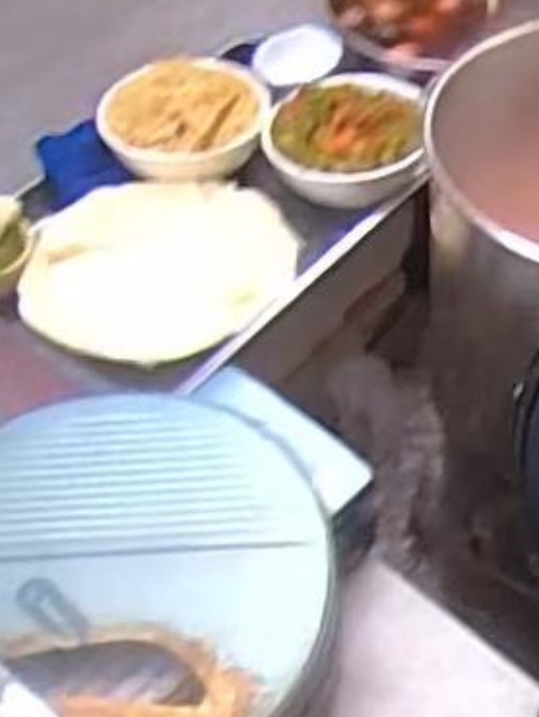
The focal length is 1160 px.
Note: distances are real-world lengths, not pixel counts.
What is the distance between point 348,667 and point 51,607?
0.24 m

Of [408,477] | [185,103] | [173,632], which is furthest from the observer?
[408,477]

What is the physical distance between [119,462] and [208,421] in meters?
0.08

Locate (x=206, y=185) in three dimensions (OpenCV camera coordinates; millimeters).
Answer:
(-71, -199, 1331)

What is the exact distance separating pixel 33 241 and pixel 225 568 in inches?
22.00

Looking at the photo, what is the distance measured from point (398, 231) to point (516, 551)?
50.2 cm

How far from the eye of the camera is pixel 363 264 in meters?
1.50

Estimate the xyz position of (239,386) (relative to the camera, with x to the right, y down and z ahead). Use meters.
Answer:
(-0.024, 0.023, 0.961)

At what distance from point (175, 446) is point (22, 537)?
13.1 centimetres

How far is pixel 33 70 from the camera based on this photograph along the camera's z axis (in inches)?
105.73

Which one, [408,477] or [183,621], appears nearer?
[183,621]

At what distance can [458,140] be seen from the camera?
3.331 feet

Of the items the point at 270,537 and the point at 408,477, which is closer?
the point at 270,537

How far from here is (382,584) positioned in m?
0.96

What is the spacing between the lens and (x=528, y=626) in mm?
1110

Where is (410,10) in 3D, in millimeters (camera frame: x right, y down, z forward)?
(188, -468, 1527)

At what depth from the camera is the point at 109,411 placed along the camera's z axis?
0.95 meters

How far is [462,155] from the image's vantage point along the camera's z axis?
1.03 metres

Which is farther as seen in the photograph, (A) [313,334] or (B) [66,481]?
(A) [313,334]

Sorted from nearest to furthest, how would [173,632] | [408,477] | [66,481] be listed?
[173,632], [66,481], [408,477]

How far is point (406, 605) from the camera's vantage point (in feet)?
3.09

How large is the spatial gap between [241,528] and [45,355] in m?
0.39

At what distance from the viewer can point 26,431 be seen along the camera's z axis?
3.114 feet
